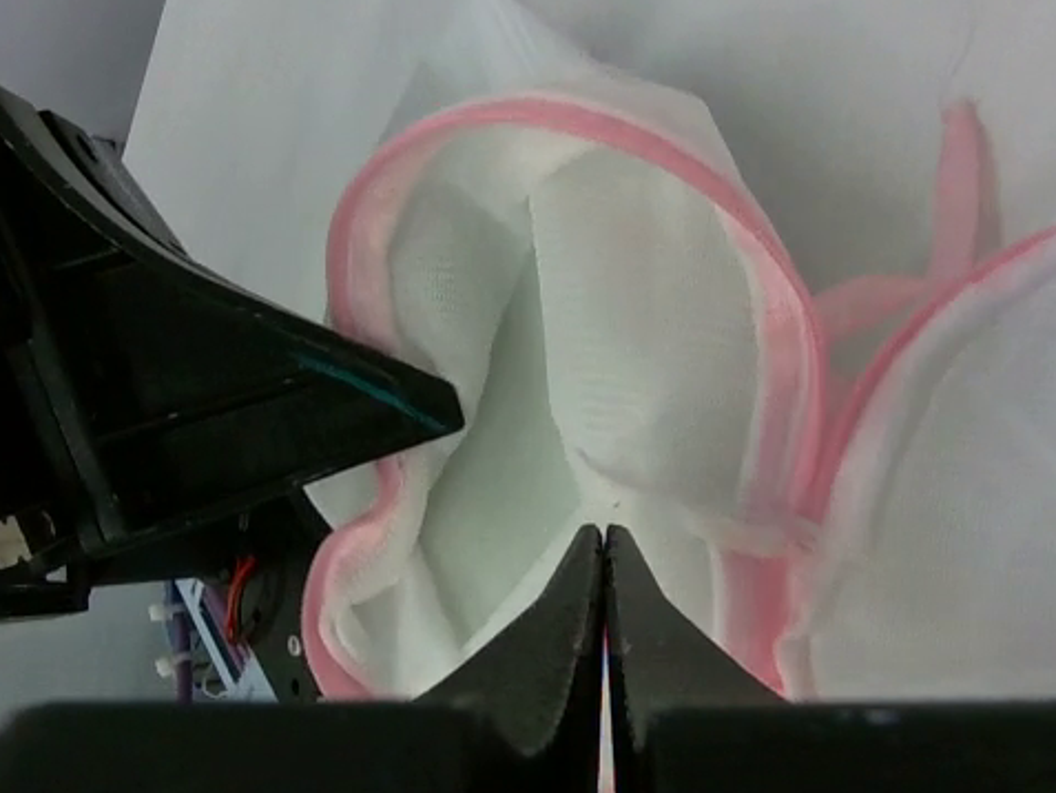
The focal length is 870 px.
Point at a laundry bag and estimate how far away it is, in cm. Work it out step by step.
Pixel: (556, 246)
Endpoints: (357, 339), (821, 371)
Apparent size = √((821 − 357)² + (371 − 339)²) = 465 px
Actual size ≈ 11.2 cm
Distance = focal length × actual size / apparent size = 870 × 11.2 / 465 = 21.0 cm
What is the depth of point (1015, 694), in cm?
17.6
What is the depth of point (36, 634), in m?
0.556
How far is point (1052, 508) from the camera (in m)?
0.173
